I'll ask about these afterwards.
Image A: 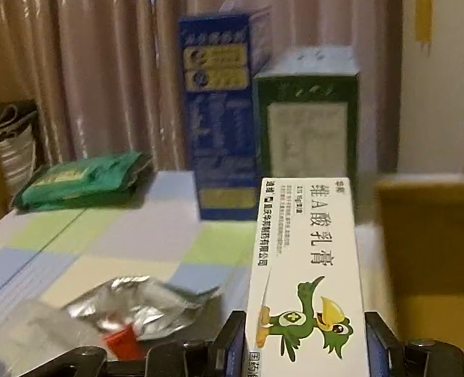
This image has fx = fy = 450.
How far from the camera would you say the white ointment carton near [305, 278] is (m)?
0.137
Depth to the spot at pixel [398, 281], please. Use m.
0.436
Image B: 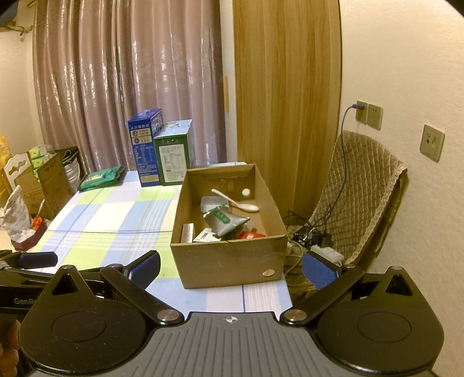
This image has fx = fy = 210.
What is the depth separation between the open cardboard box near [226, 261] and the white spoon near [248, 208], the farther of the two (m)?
0.274
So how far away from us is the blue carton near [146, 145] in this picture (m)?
0.745
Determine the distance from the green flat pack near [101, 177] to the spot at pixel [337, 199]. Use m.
1.047
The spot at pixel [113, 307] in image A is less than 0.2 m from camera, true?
no
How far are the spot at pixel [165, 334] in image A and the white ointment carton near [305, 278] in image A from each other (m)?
0.302
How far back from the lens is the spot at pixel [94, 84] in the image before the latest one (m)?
1.648
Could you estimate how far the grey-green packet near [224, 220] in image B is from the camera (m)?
0.512
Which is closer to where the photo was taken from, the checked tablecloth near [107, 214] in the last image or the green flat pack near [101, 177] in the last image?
checked tablecloth
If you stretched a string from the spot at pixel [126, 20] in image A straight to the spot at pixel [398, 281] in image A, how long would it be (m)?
1.388
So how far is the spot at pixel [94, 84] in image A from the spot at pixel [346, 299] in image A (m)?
1.669
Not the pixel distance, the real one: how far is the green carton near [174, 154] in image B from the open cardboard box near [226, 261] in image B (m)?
0.510
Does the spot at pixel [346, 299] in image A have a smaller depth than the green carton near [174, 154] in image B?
yes
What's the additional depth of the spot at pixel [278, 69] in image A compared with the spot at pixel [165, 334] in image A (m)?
0.162
